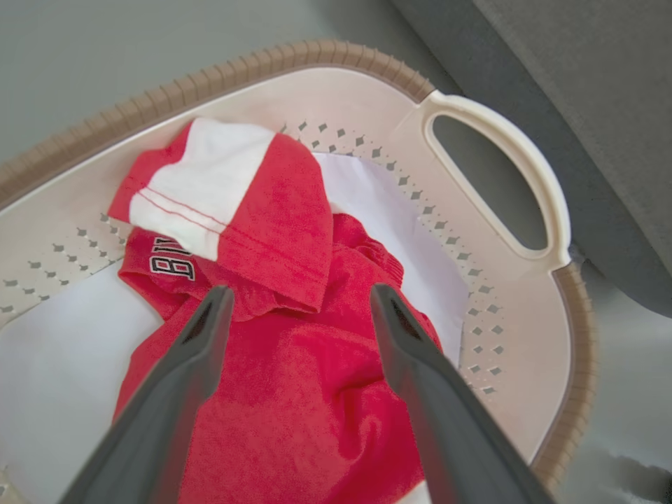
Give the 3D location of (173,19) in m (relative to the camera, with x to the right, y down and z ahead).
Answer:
(-0.156, -0.225, 0.316)

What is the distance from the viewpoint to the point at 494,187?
40.5 cm

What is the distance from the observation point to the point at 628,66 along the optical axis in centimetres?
25.3

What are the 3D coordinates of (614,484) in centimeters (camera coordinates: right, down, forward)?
(30.1, 25.0, 37.3)

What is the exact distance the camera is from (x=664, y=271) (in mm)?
317

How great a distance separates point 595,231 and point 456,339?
8.46 inches

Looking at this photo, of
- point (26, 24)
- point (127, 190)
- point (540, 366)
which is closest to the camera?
point (127, 190)

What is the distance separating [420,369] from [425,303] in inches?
6.77

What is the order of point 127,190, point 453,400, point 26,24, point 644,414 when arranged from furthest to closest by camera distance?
1. point 644,414
2. point 26,24
3. point 127,190
4. point 453,400

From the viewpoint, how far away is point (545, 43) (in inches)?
11.04

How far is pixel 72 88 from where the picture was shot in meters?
0.264

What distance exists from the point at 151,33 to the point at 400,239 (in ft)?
0.979

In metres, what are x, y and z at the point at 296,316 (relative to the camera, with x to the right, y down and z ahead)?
(-0.020, 0.032, 0.169)

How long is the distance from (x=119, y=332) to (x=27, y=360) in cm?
4.6

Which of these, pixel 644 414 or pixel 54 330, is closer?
pixel 54 330

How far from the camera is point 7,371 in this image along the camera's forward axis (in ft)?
0.487

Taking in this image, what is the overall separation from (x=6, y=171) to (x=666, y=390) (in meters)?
0.649

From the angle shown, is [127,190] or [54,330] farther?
[54,330]

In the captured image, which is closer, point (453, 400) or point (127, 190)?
point (453, 400)

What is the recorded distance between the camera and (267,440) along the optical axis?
147 mm

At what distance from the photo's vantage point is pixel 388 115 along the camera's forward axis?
209 millimetres

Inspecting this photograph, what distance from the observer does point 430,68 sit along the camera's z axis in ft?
1.307

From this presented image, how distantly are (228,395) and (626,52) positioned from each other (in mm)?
335
